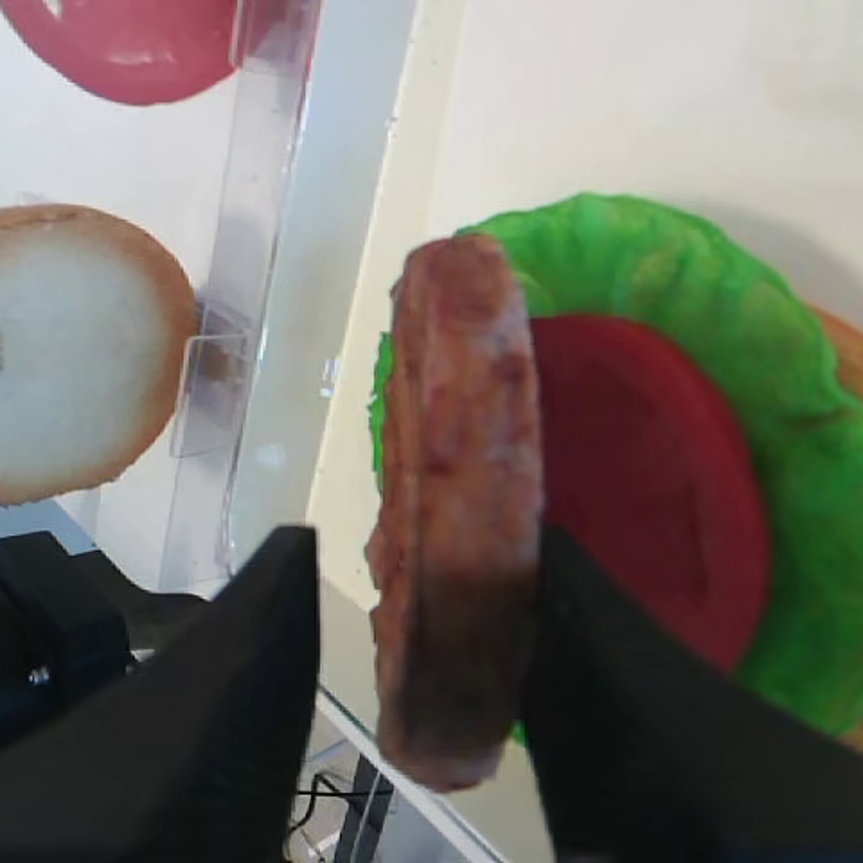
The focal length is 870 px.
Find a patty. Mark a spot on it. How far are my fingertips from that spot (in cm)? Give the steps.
Where the fingertips would meet: pixel (415, 583), depth ≈ 12.2 cm
Patty: pixel (457, 524), depth ≈ 11.1 cm
Ahead = object depth - fingertip depth = 11.1 - 12.2 = -1.1 cm
Right of the fingertips ≈ 0.5 cm
Down from the fingertips ≈ -1.0 cm
Total distance = √(ahead² + right² + down²) = √((-1.1)² + 0.5² + (-1.0)²) = 1.6 cm
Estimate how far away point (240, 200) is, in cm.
28.1
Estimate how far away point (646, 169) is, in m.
0.18
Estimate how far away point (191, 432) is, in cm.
30.4
